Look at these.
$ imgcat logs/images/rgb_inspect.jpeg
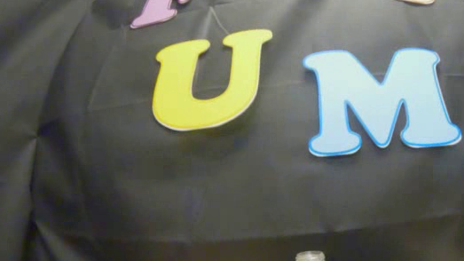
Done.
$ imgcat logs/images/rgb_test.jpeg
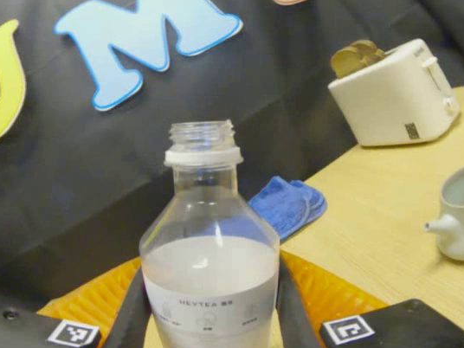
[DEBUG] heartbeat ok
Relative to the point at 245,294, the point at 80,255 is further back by 467 mm.
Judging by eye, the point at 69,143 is 526 mm from the camera.
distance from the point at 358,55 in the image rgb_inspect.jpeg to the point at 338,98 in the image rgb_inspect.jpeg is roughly 164 mm
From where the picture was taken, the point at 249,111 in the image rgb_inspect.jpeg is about 710 mm away.
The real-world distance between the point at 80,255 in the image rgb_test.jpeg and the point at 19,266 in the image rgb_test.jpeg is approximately 209 mm.
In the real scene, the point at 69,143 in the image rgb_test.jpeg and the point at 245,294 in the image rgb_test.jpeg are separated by 572 mm, point to point.
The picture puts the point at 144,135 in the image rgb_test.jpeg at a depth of 555 mm.
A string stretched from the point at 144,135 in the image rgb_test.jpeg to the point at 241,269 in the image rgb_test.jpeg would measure 511 mm.
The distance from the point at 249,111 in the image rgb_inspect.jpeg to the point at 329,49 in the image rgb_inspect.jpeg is 293 mm.
